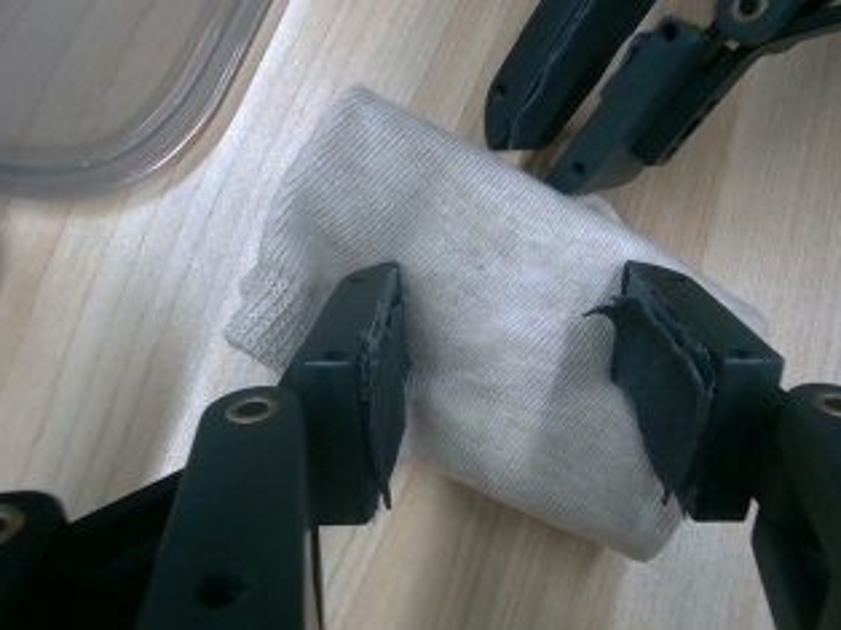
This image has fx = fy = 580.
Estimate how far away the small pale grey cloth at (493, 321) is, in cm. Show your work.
Real size: about 5.2 cm
Edge pixels: (425, 461), (557, 194)
Apparent size = sqrt((557 - 425)^2 + (461 - 194)^2) = 298 px
Distance = focal length * real size / apparent size = 580 * 5.2 / 298 = 10.1 cm
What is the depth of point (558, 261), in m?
0.096
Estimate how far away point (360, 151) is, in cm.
9.7
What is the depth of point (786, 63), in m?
0.146
